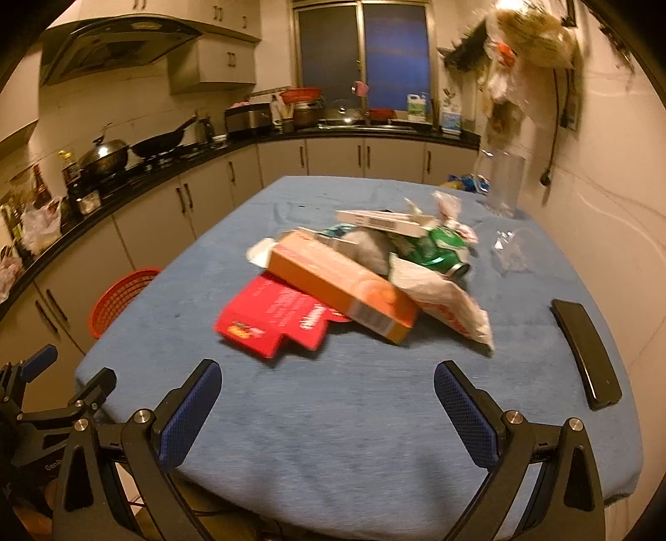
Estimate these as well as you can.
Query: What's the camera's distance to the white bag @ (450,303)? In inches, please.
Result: 8.5 inches.
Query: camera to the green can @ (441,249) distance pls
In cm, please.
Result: 27.3 centimeters.
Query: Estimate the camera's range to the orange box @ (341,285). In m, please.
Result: 0.236 meters.
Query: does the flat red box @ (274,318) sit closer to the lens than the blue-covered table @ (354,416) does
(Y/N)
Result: N.
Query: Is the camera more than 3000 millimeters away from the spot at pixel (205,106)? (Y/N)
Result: N.
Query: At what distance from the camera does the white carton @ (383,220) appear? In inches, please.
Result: 10.9 inches.
